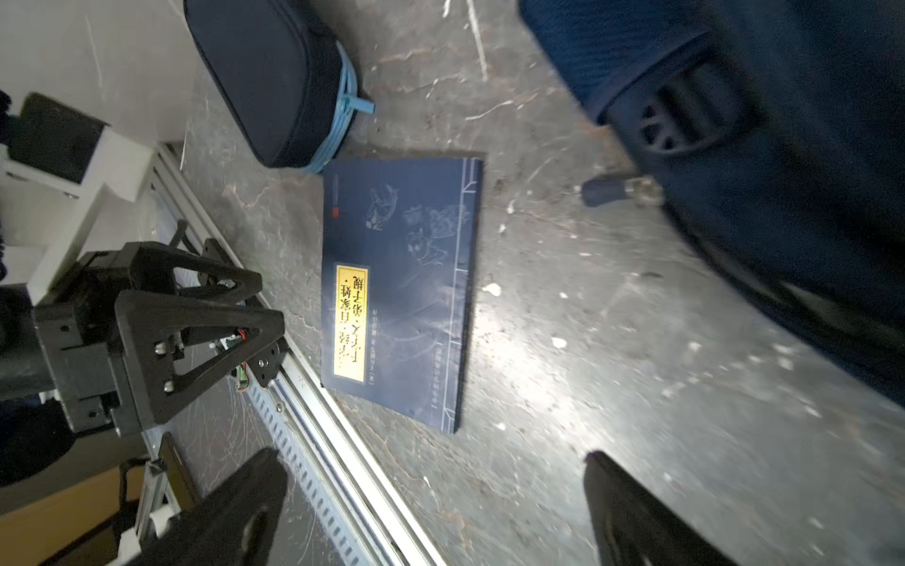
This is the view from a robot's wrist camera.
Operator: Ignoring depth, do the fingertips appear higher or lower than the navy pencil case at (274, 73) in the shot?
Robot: Lower.
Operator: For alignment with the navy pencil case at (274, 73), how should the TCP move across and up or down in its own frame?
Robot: Left 13.5 centimeters, then up 11.5 centimeters.
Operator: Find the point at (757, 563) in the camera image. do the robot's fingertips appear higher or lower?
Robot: Higher.
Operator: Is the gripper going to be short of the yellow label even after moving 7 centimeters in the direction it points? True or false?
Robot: True.
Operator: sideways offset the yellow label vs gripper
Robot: Left 7.4 centimeters.
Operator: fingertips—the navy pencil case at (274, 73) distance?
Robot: Roughly 29.5 centimeters.
